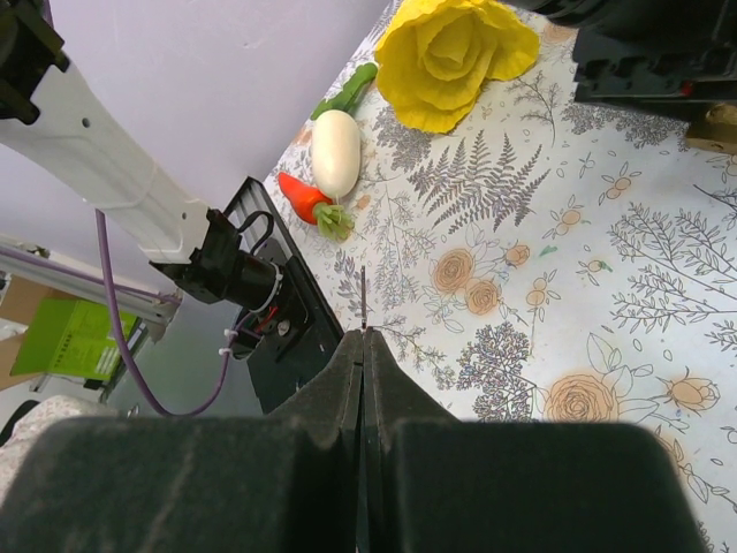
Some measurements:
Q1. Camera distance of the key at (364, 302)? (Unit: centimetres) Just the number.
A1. 42.5

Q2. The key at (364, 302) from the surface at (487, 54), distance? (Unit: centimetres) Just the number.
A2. 25.7

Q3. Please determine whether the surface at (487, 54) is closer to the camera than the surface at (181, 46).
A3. Yep

